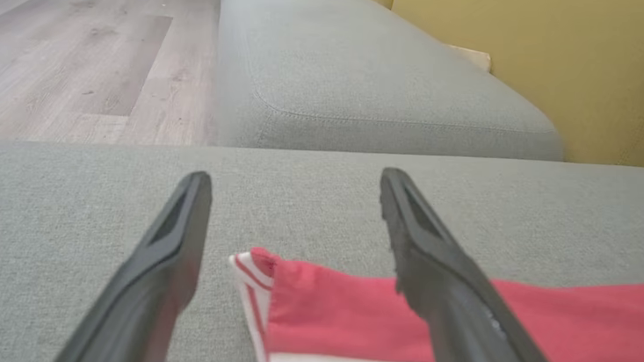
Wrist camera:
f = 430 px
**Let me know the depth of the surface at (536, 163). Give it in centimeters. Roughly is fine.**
54 cm.

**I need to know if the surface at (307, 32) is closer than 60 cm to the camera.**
No

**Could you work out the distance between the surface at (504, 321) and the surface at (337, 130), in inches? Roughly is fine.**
Just about 22 in.

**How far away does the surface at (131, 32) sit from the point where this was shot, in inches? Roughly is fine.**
72 in.

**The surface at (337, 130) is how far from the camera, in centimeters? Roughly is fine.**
63 cm, roughly.

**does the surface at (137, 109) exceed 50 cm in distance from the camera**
Yes

